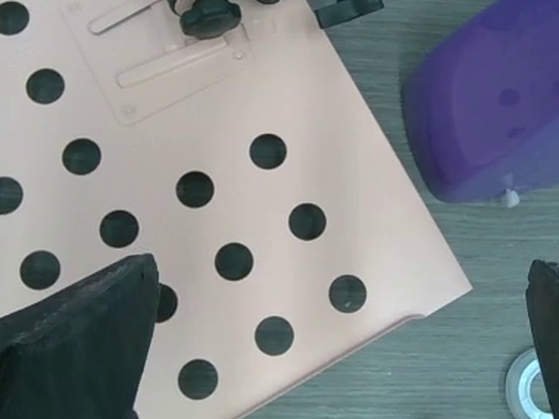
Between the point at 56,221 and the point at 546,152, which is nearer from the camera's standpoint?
the point at 546,152

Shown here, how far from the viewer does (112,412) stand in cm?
12.8

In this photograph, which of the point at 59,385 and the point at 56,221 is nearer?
the point at 59,385

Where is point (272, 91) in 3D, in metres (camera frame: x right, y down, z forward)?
(-0.003, -0.064, 0.344)

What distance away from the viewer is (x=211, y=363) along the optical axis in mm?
325

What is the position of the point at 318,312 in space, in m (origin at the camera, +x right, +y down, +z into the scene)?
(0.021, 0.053, 0.328)

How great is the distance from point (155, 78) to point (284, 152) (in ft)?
0.26

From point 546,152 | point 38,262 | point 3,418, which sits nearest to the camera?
point 3,418

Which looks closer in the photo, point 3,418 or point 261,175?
point 3,418

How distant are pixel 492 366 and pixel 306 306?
121 mm

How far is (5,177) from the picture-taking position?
34.0 cm

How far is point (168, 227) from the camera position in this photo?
336mm

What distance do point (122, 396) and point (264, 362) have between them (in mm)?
198

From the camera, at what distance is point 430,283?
328mm

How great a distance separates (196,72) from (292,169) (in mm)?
73

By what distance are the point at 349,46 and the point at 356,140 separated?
0.268ft

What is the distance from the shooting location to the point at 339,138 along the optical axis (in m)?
0.34

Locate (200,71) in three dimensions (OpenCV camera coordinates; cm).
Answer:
(-4.1, -7.4, 34.6)

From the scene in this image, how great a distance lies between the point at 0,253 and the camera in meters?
0.33

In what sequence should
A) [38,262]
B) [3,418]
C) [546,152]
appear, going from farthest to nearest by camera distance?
1. [38,262]
2. [546,152]
3. [3,418]

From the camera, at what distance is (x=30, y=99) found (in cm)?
34.8

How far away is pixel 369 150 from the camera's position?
0.34m

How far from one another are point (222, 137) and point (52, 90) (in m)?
0.09
